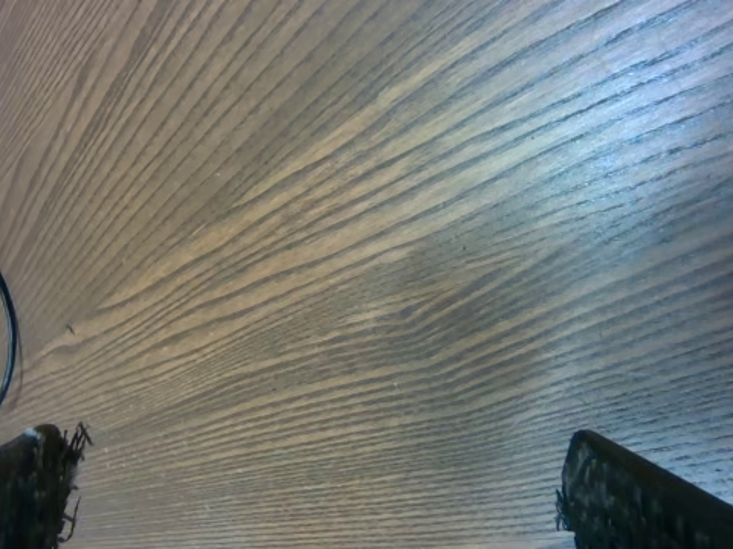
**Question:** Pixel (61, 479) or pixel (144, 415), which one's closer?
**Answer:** pixel (61, 479)

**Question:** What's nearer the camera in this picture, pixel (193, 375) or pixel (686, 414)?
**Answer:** pixel (686, 414)

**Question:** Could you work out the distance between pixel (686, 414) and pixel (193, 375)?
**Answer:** ~21 cm

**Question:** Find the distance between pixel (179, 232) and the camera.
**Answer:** ~25 cm

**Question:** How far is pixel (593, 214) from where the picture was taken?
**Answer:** ~15 cm

